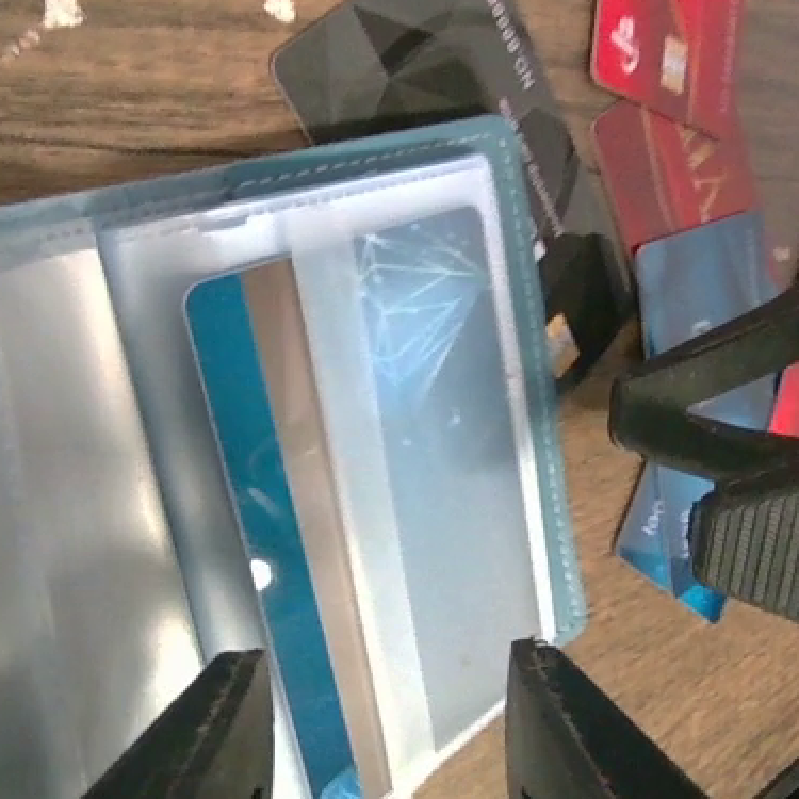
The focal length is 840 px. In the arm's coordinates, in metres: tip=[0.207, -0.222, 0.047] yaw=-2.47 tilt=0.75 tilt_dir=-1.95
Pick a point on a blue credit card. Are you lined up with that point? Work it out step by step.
Blue credit card: at (702, 278)
Spot straight below the gripper: (279, 637)
Error right in the picture ≈ 0.124 m
Error up in the picture ≈ 0.053 m
Picture right, in the arm's axes = (cos(yaw), sin(yaw)) = (cos(-2.47), sin(-2.47)) = (-0.783, -0.622)
Picture up, in the arm's axes = (-sin(yaw), cos(yaw)) = (0.622, -0.783)
Move = error right * picture right + error up * picture up = 0.124 * (-0.783, -0.622) + 0.053 * (0.622, -0.783) = (-0.064, -0.119) m
New position = tip + move = (0.207, -0.222) + (-0.064, -0.119) = (0.143, -0.341) m
Distance to move = sqrt((-0.064)^2 + (-0.119)^2) = 0.135 m
Lined up (within 0.02 m)? 0.135 >= 0.02, so no
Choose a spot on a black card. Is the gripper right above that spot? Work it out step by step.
Black card: at (431, 45)
Spot straight below the gripper: (279, 637)
Error right in the picture ≈ 0.039 m
Error up in the picture ≈ 0.089 m
Picture right, in the arm's axes = (cos(yaw), sin(yaw)) = (cos(-2.47), sin(-2.47)) = (-0.783, -0.622)
Picture up, in the arm's axes = (-sin(yaw), cos(yaw)) = (0.622, -0.783)
Move = error right * picture right + error up * picture up = 0.039 * (-0.783, -0.622) + 0.089 * (0.622, -0.783) = (0.025, -0.094) m
New position = tip + move = (0.207, -0.222) + (0.025, -0.094) = (0.232, -0.316) m
Distance to move = sqrt(0.025^2 + (-0.094)^2) = 0.097 m
Lined up (within 0.02 m)? 0.097 >= 0.02, so no
